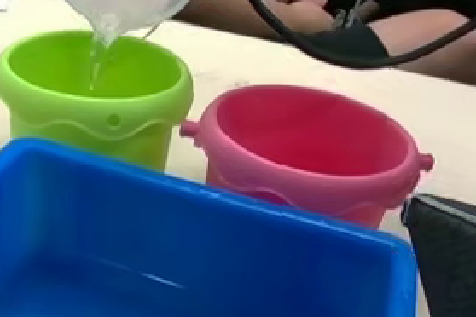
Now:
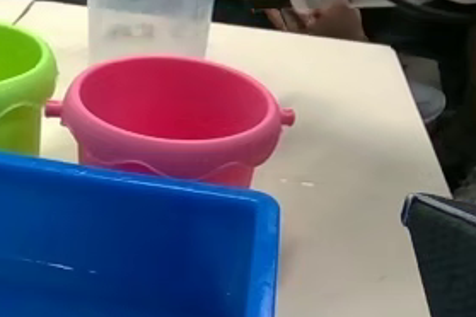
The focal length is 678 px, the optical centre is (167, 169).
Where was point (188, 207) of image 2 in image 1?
[321, 243]
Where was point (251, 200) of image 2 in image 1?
[387, 243]
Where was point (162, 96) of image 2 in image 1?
[295, 126]
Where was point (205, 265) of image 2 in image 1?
[332, 305]
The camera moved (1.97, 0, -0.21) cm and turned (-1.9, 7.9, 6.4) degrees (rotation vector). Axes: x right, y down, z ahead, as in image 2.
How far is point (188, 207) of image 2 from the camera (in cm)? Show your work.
Same point in image 1: (321, 243)
Lens distortion: small
With the camera's turn undone = (321, 243) rotated by (1.9, -7.9, -6.4) degrees = (231, 207)
Shift in x = 231 - 188 = 43 px
Pixels from centre = 231 - 167 = 64 px
Depth = (focal length * move right - pixels from centre * move ahead) / shift = (678 * 1.97 - 64 * (-0.21)) / 43 = (1335.66 - (-13.44)) / 43 = 1349.1 / 43 = 31.4 cm
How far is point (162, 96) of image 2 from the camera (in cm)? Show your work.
Same point in image 1: (295, 126)
Lens distortion: small
With the camera's turn undone = (295, 126) rotated by (1.9, -7.9, -6.4) degrees = (194, 96)
Shift in x = 194 - 162 = 32 px
Pixels from centre = 194 - 167 = 27 px
Depth = (focal length * move right - pixels from centre * move ahead) / shift = (678 * 1.97 - 27 * (-0.21)) / 32 = (1335.66 - (-5.67)) / 32 = 1341.33 / 32 = 41.9 cm
